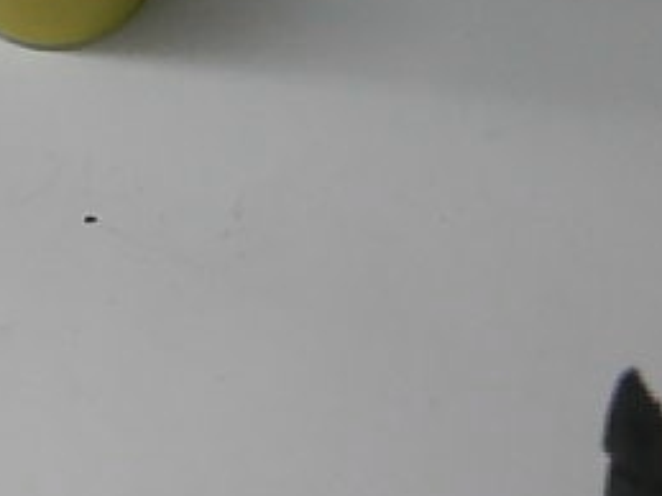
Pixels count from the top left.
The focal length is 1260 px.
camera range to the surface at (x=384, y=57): 388 mm
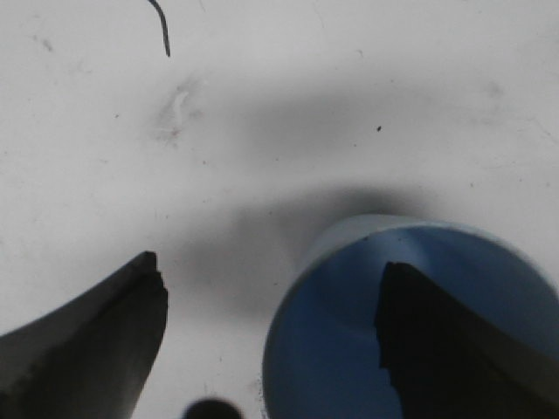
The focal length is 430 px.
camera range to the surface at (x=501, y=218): 181 mm
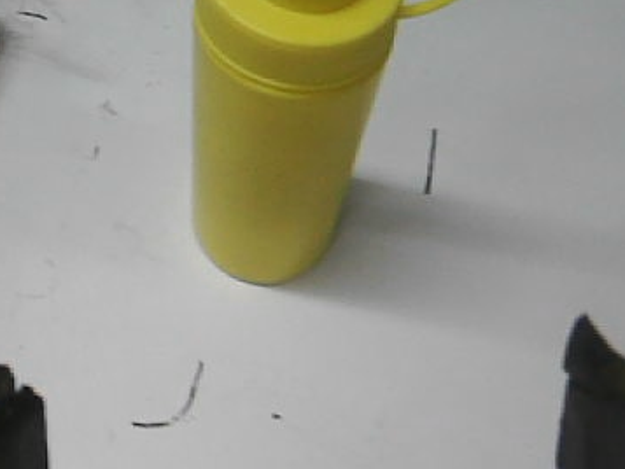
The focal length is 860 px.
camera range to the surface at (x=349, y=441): 348 mm
